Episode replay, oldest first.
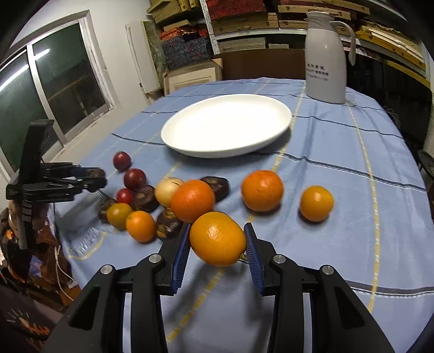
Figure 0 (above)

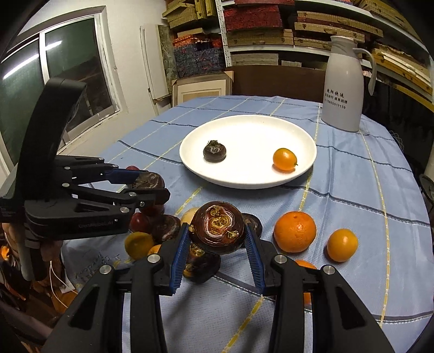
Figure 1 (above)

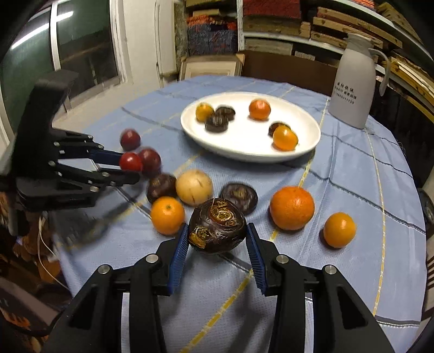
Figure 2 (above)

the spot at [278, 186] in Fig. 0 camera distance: 159 mm.
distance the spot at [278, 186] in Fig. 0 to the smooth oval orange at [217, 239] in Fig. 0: 91 mm.
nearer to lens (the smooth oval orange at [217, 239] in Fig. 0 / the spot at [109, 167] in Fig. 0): The smooth oval orange at [217, 239] in Fig. 0.
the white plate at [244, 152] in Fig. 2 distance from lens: 197 mm.
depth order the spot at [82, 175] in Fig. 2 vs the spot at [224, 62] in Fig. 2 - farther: The spot at [224, 62] in Fig. 2.
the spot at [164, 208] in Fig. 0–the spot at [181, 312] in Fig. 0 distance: 132 mm.
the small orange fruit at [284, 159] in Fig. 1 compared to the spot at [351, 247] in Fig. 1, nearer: The spot at [351, 247] in Fig. 1.
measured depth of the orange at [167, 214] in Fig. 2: 144 mm.
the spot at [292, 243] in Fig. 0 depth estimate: 147 mm.
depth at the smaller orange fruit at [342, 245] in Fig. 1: 128 mm.
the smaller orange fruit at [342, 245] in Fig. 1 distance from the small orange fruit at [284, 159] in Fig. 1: 152 mm.
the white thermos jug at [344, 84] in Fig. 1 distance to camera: 297 mm.
